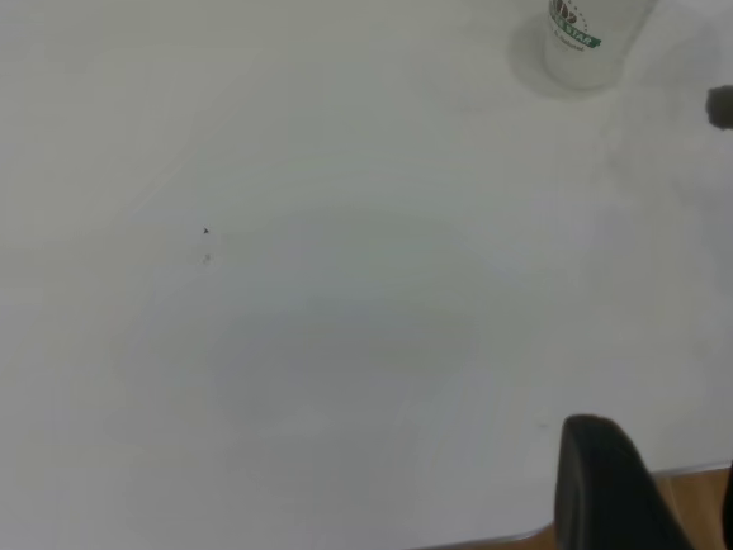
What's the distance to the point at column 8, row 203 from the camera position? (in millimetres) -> 567
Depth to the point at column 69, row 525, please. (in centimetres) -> 46.1
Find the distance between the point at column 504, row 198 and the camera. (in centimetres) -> 55.3
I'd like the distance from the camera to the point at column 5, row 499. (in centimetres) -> 46.9
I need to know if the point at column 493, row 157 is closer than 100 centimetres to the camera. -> yes
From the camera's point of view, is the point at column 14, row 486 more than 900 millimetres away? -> no
